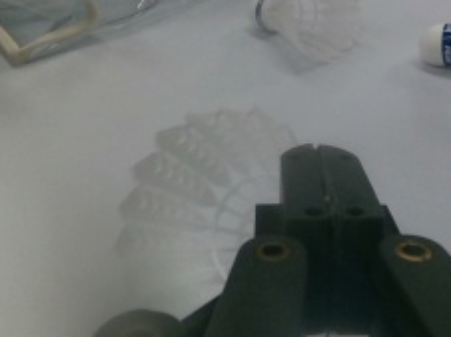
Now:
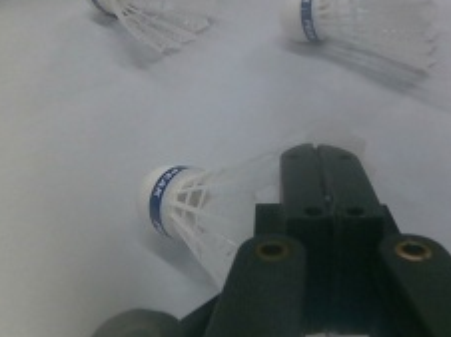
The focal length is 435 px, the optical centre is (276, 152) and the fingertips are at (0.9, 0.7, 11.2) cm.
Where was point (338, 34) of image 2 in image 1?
out of view
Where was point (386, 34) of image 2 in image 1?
out of view
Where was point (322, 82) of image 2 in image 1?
out of view
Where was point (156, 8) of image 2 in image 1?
[307, 29]
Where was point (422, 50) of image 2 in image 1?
out of view
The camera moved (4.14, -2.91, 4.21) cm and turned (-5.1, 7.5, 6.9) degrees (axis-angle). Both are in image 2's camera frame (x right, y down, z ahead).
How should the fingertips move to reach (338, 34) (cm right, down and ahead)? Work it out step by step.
Same point in image 1: out of view, so can't triangulate
Depth by eye ≈ 21.6 cm
Right of the camera = (x - centre x) · depth / focal length = (338 - 276) · 21.6 / 435 = 3.1 cm
Down from the camera = (y - centre y) · depth / focal length = (34 - 152) · 21.6 / 435 = -5.9 cm
Offset = (right, down, depth) - fingertips = (3.1, -5.9, 21.6) - (0.9, 0.7, 11.2) = (2.2, -6.6, 10.4) cm
Would closing now pinch that exact spot? no
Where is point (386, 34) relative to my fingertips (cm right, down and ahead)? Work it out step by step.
Same point in image 1: out of view, so can't triangulate
Depth by eye ≈ 19.5 cm
Right of the camera = (x - centre x) · depth / focal length = (386 - 276) · 19.5 / 435 = 4.9 cm
Down from the camera = (y - centre y) · depth / focal length = (34 - 152) · 19.5 / 435 = -5.3 cm
Offset = (right, down, depth) - fingertips = (4.9, -5.3, 19.5) - (0.9, 0.7, 11.2) = (4.0, -6.0, 8.3) cm
Would closing now pinch that exact spot? no
